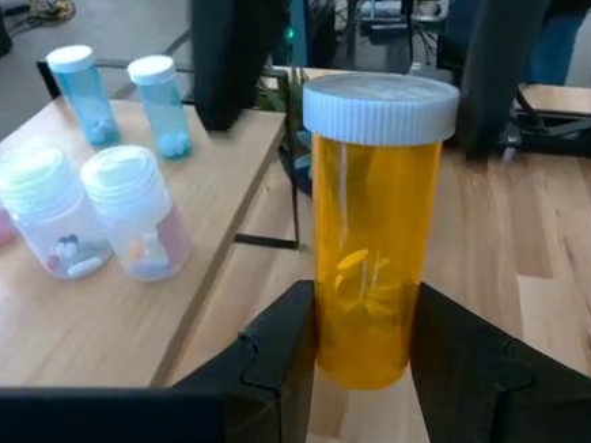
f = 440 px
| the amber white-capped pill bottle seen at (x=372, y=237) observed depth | 8 cm. |
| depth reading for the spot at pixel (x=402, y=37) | 241 cm. |
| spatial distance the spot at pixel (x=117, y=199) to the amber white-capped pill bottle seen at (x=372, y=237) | 15 cm. |
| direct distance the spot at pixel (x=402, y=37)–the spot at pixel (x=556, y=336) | 238 cm. |
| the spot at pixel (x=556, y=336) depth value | 34 cm. |
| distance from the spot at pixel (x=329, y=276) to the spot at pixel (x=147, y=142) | 27 cm. |
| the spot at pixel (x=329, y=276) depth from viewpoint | 9 cm. |
